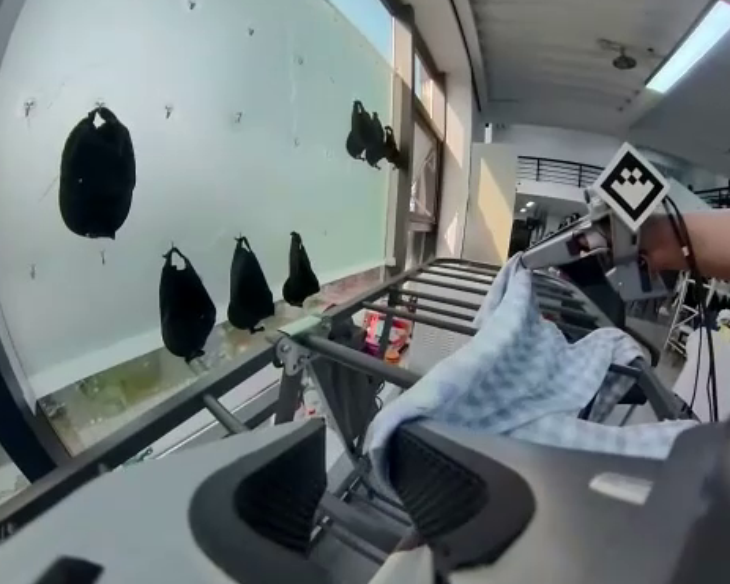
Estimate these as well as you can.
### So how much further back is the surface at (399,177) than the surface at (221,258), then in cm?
The front-to-back separation from the surface at (221,258) back to the surface at (399,177) is 81.4 cm.

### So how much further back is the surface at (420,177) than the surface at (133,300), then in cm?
The front-to-back separation from the surface at (133,300) back to the surface at (420,177) is 152.3 cm.

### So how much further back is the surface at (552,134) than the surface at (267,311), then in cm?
The front-to-back separation from the surface at (267,311) back to the surface at (552,134) is 457.4 cm.

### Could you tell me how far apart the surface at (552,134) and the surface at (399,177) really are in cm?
Taking depth into account, the surface at (552,134) and the surface at (399,177) are 764.1 cm apart.

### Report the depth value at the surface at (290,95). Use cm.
In this image, the depth of the surface at (290,95) is roughly 63.9 cm.

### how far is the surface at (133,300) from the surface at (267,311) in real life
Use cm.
The estimated distance from the surface at (133,300) to the surface at (267,311) is 37.4 cm.

